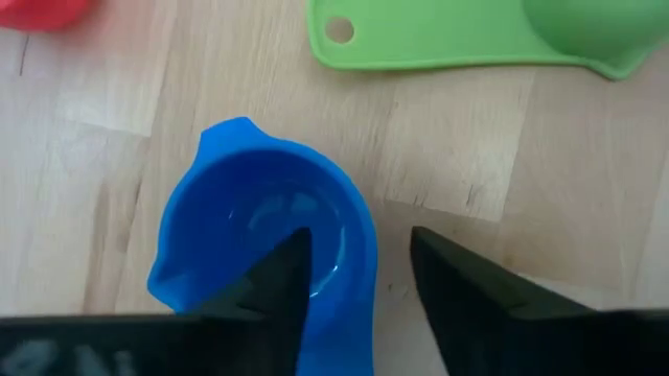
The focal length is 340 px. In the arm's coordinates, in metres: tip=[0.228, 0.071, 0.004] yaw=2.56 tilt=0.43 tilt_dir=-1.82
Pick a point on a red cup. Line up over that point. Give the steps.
Red cup: pixel (19, 19)
Where the gripper would land: (366, 243)
Offset right in the image ≈ -0.126 m
Offset up in the image ≈ 0.082 m
Image right, in the arm's axes = (cos(yaw), sin(yaw)) = (cos(2.56), sin(2.56)) = (-0.836, 0.549)
Image up, in the arm's axes = (-sin(yaw), cos(yaw)) = (-0.549, -0.836)
Move = offset right × image right + offset up × image up = -0.126 × (-0.836, 0.549) + 0.082 × (-0.549, -0.836) = (0.060, -0.138) m
New position = tip + move = (0.228, 0.071) + (0.060, -0.138) = (0.288, -0.067) m
Distance to move = √(0.060² + (-0.138)²) = 0.150 m
Lined up before the move (within 0.02 m)? 0.150 ≥ 0.02, so no
